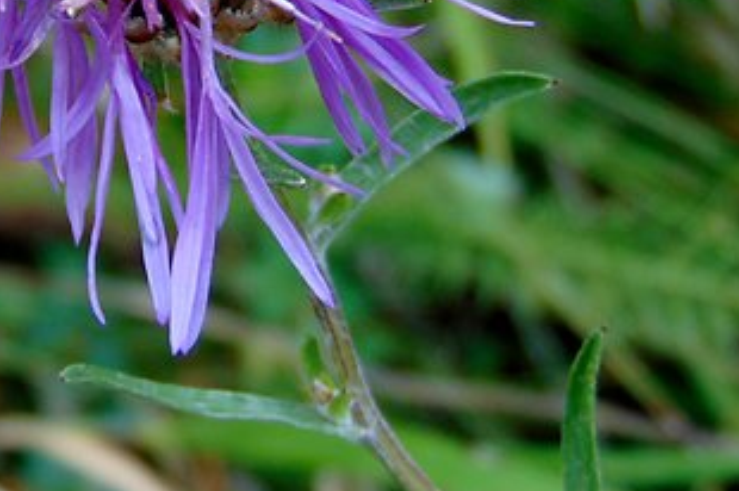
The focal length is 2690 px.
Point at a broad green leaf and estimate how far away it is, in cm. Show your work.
Pixel: (208, 399)
Opposite edges: (63, 373), (349, 432)
Size in the image = sqrt((349 - 63)**2 + (432 - 373)**2) = 292 px
Physical size ~ 1.9 cm
Distance = focal length * physical size / size in the image = 2690 * 1.9 / 292 = 17.5 cm
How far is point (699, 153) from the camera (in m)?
0.30
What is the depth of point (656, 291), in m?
0.28
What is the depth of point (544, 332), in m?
0.30
